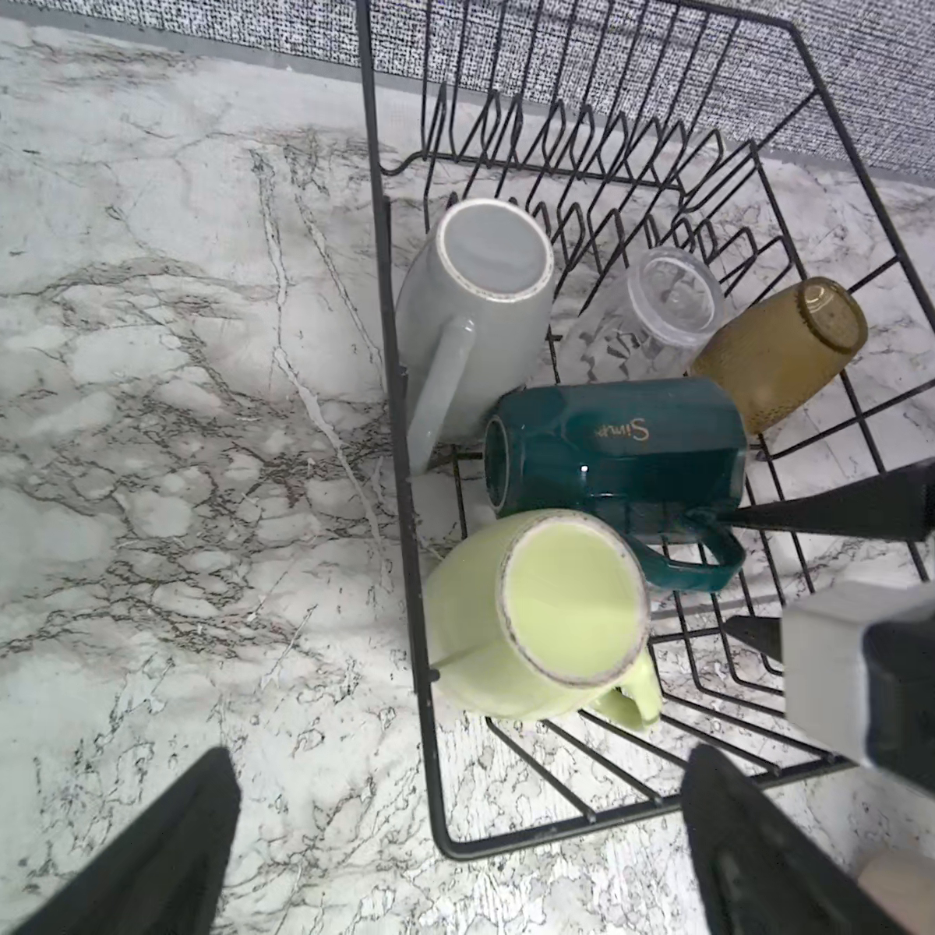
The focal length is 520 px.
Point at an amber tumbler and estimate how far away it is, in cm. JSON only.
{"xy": [794, 339], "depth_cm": 30.1}
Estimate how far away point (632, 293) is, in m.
0.27
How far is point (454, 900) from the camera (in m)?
0.25
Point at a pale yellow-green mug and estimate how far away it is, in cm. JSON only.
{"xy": [534, 634], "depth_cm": 16.1}
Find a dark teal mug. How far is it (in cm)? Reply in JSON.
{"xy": [633, 453], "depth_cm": 20.6}
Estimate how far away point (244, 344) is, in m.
0.32
